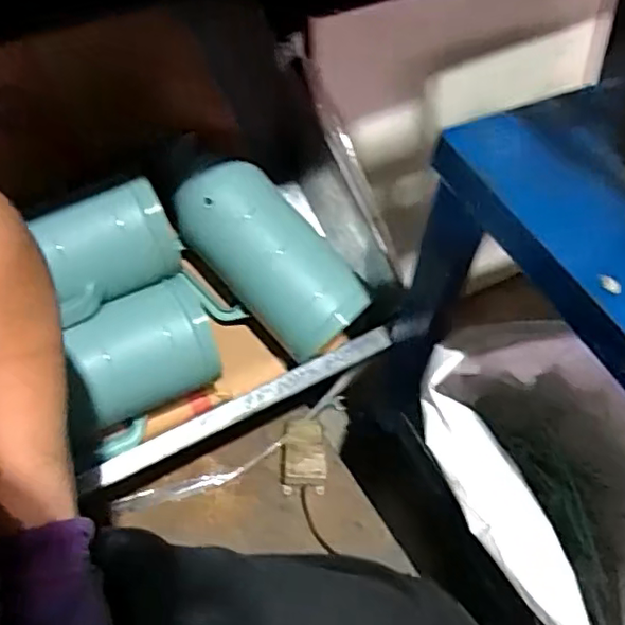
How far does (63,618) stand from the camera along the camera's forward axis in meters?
0.319

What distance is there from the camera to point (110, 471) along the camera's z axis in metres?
0.759

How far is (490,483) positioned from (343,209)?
1.755ft

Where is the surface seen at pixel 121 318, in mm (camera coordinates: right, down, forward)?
(-249, 11, 840)

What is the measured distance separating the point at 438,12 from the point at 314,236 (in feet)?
1.086

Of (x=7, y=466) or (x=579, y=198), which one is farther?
(x=579, y=198)

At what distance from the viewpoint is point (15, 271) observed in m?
0.417

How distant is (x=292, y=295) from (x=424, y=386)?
271 millimetres

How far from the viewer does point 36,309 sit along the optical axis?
0.417m

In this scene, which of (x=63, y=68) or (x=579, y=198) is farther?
(x=63, y=68)

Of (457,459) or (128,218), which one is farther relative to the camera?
(128,218)

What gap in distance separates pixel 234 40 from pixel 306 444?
62.7 centimetres

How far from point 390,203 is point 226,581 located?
0.812 meters

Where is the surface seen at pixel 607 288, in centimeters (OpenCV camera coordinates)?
(23.5, -1.6, 52.9)

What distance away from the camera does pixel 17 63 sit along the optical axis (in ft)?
2.989

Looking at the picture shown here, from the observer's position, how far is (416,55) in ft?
3.210

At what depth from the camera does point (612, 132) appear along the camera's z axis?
63.3 centimetres

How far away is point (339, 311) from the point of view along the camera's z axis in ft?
3.055

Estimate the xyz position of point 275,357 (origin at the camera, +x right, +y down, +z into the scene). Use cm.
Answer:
(-6.0, 7.7, 105.6)

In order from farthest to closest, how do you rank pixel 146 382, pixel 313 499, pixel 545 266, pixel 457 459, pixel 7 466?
pixel 313 499 → pixel 146 382 → pixel 457 459 → pixel 545 266 → pixel 7 466

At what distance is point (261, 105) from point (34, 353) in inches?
31.73

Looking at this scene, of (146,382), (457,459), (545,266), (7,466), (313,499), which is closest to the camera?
(7,466)

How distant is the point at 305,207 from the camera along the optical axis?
113.8 centimetres
